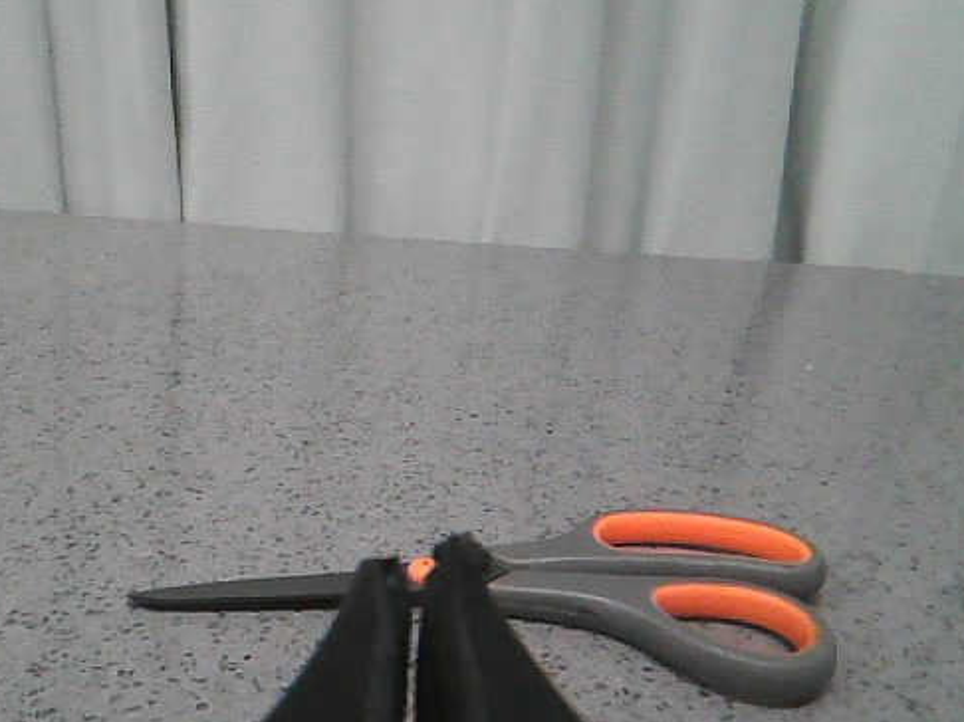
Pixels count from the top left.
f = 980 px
### how far do I still have to push forward to be even with the whole scissors seen at 695,536
Use centimetres. Tell me briefly.
17.3cm.

### Compared with the jaws, is the whole scissors seen at 695,536 on the left or the right? Tell me briefly.
My answer: right.

